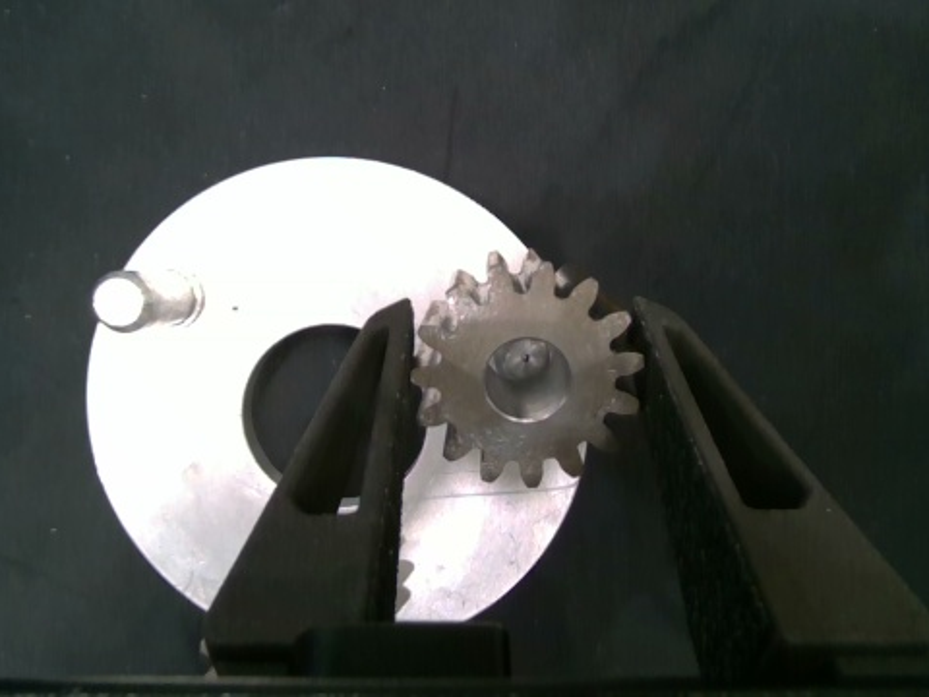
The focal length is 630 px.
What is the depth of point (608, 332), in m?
0.107
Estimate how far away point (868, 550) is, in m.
0.071
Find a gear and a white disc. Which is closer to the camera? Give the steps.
Gear: pixel (519, 368), depth ≈ 11.7 cm
White disc: pixel (322, 239), depth ≈ 16.4 cm
Compare the depths: 11.7 < 16.4
Answer: gear
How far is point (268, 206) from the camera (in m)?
0.163
